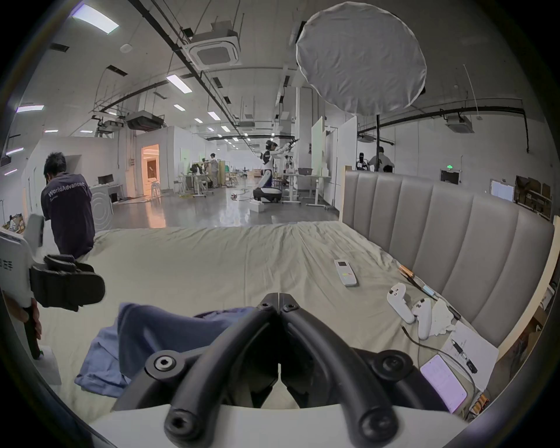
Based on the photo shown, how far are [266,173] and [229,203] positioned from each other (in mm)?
1254

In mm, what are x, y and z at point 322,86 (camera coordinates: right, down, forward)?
(290, -951, 862)

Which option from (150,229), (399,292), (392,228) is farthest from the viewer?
(150,229)

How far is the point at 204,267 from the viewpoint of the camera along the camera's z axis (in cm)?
54.5

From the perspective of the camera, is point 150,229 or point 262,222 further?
point 262,222

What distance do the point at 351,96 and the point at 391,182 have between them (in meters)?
0.749

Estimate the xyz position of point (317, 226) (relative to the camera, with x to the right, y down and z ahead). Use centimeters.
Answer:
(21.4, 1.3, 93.3)

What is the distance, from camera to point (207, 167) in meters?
5.939

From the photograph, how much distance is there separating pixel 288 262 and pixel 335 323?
0.295 m

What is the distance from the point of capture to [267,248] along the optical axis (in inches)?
27.21

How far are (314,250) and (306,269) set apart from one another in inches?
5.73

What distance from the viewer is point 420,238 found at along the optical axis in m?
0.430

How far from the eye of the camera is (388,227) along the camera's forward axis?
593 mm

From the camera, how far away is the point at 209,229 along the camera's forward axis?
0.894m

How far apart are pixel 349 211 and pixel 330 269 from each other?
18.29 inches

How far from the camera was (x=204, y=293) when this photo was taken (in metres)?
0.420

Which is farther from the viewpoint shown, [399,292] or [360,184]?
[360,184]

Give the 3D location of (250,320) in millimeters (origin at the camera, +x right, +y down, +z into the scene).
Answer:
(-15, 50, 76)

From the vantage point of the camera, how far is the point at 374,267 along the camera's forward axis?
1.746 ft

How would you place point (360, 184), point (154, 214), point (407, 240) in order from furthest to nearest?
point (154, 214), point (360, 184), point (407, 240)

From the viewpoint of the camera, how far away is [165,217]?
9.702 ft

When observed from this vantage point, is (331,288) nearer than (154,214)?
Yes

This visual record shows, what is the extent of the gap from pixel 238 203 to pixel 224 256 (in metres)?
3.297
